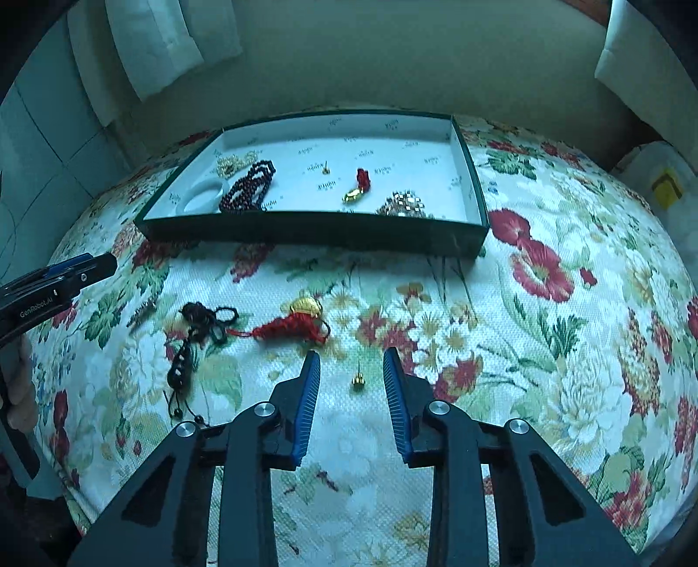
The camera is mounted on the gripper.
1. Please determine whether the small gold pin at pixel column 325, row 169 is closer to the camera than the gold charm at pixel column 306, row 306. (yes/no)
no
2. between the small gold earring at pixel column 358, row 380 and the sparkly brooch at pixel column 404, row 204 which is further from camera
the sparkly brooch
3. Is it the case that the red-and-gold charm at pixel column 359, row 188 lies farther from the camera than the dark green tray at pixel column 306, row 229? (yes/no)
yes
